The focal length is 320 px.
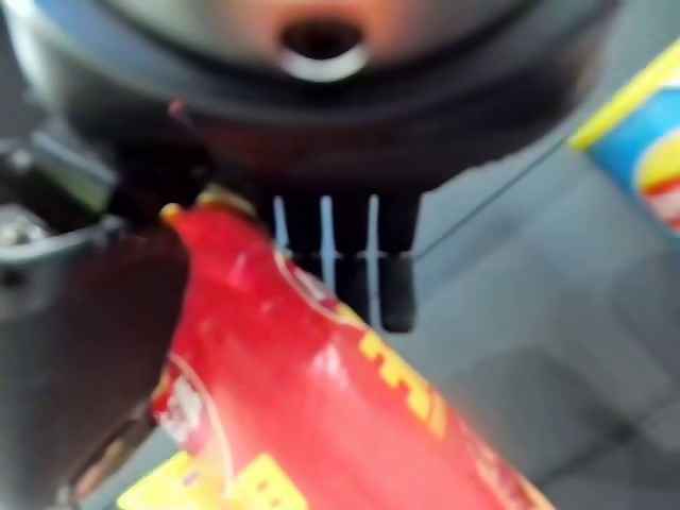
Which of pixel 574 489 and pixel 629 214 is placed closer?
pixel 574 489

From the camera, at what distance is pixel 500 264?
278 mm

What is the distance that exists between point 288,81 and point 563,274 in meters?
0.29

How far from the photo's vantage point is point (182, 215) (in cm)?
9.0

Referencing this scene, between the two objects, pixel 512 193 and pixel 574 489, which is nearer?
pixel 574 489

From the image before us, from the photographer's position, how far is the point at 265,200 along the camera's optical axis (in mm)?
101

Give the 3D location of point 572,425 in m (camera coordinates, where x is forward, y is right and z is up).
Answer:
(0.247, 0.180, -0.123)

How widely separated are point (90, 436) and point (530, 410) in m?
0.29

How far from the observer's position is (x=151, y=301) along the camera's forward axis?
0.227 feet

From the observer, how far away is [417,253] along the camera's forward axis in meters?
0.30

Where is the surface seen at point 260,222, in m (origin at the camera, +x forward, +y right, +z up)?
(0.101, -0.025, 0.014)

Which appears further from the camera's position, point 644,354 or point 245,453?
point 644,354

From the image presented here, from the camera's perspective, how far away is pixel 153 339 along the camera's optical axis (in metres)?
0.07

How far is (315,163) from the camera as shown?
6.5 centimetres

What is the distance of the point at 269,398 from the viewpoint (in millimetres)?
77

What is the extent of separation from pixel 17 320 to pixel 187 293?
0.109ft

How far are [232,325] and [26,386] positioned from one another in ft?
0.13

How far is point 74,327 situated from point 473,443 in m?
0.10

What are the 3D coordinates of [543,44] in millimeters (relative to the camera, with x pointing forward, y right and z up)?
(46, 30, 32)

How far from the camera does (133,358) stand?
71 mm

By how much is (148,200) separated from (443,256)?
0.27 meters

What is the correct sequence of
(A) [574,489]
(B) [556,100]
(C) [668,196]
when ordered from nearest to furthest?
(B) [556,100], (C) [668,196], (A) [574,489]

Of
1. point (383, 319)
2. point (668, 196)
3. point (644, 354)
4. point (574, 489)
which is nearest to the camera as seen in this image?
point (383, 319)
